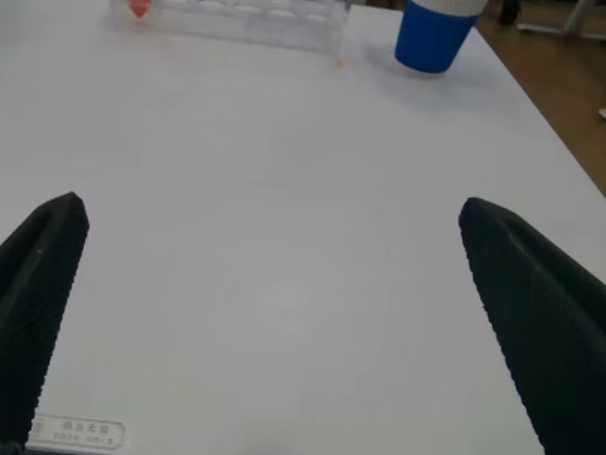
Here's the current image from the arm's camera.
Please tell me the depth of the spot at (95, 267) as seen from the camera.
I'd estimate 26.7 centimetres.

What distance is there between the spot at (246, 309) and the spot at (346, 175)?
Approximately 15.1 centimetres.

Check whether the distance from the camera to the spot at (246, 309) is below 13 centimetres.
No

